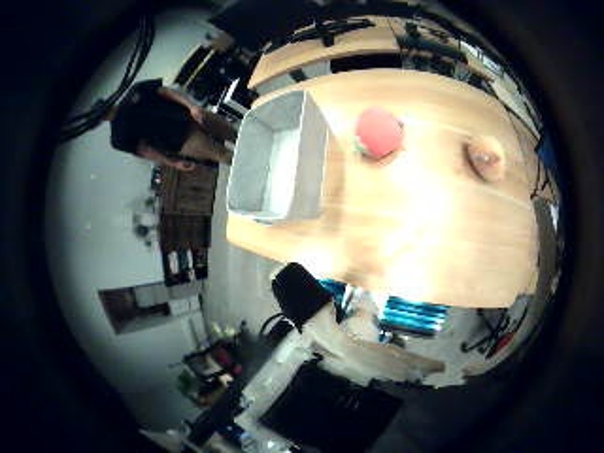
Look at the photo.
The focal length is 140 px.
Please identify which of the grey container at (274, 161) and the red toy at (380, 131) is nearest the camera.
The red toy.
